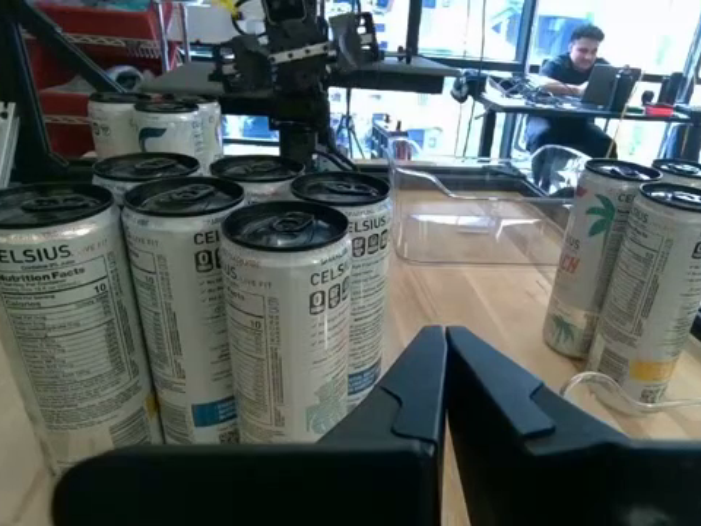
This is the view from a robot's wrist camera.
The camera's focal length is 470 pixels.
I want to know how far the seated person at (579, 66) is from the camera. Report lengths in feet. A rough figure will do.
10
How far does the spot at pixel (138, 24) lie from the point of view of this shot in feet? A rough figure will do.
7
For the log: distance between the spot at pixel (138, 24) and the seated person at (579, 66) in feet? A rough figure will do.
8
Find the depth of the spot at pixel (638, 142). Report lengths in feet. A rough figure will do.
11
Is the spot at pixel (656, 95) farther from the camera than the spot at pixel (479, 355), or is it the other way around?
spot at pixel (656, 95)
